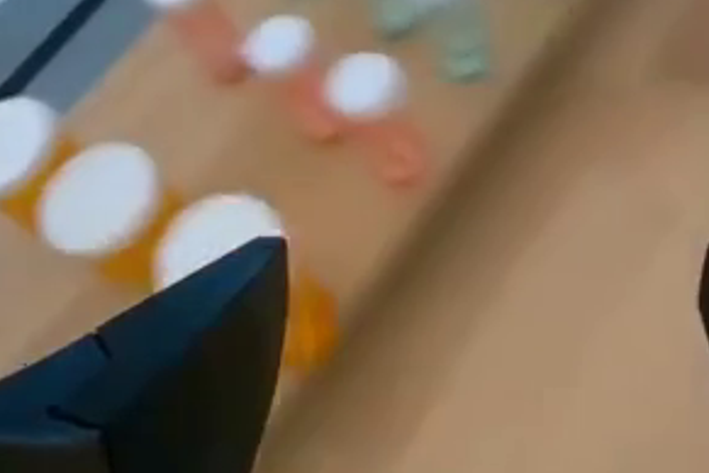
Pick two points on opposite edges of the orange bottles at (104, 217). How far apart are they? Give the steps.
True span ≈ 4.2 cm
Edges: (85, 256), (138, 149)
Apparent span = √((138 - 85)² + (256 - 149)²) = 119 px
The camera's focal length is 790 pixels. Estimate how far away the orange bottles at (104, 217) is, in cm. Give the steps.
Depth = focal length × true span / apparent span = 790 × 4.2 / 119 = 27.9 cm
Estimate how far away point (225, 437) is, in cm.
8.3
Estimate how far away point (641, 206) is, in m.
0.353
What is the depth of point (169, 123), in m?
0.387
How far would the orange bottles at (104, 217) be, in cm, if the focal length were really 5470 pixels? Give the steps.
Depth = focal length × true span / apparent span = 5470 × 4.2 / 119 = 193.1 cm
